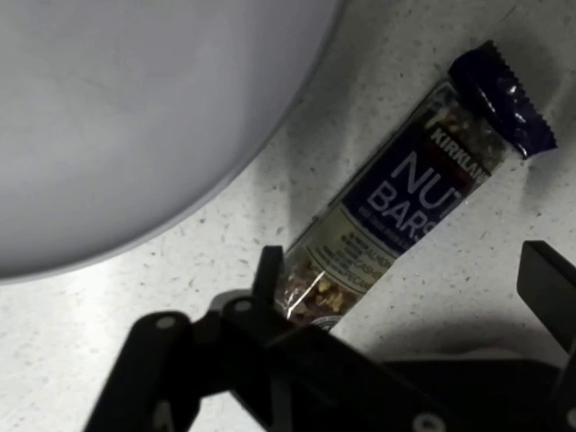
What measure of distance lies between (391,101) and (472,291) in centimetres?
10.1

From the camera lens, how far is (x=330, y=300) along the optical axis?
0.569 ft

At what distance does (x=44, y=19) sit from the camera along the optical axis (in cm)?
13.6

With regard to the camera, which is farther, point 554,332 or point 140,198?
point 140,198

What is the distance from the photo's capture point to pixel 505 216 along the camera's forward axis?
0.598 ft

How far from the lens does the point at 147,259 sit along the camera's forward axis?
0.179 metres

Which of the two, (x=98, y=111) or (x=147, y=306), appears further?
(x=147, y=306)

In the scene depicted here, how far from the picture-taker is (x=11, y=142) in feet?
0.498

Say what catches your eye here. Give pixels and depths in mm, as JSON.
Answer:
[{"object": "Kirkland nut bar", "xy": [399, 192], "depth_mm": 154}]

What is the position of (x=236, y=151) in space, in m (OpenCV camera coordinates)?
(-0.017, -0.021, 0.146)

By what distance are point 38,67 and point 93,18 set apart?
0.078 ft

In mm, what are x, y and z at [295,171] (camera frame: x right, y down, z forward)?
(3, -17, 167)

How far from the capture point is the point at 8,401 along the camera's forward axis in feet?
0.676

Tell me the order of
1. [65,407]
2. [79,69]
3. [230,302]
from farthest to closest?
[65,407], [79,69], [230,302]

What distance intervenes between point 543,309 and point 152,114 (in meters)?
0.144

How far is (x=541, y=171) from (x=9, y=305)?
0.729ft

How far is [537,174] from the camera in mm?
174

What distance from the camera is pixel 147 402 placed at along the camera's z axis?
0.273 feet
